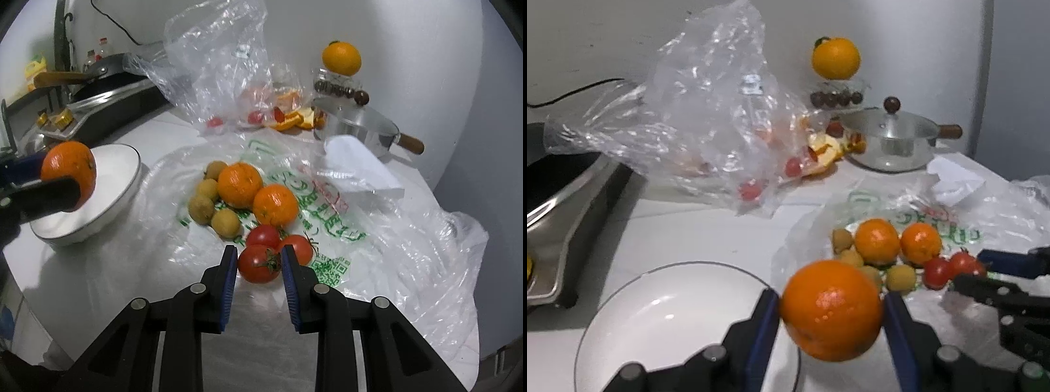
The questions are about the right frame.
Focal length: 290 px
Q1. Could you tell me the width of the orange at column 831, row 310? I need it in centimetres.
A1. 4.3

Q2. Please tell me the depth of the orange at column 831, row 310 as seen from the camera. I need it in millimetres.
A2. 105

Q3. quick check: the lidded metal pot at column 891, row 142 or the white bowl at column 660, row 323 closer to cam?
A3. white bowl

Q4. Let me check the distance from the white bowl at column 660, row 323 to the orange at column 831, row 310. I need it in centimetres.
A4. 18.3

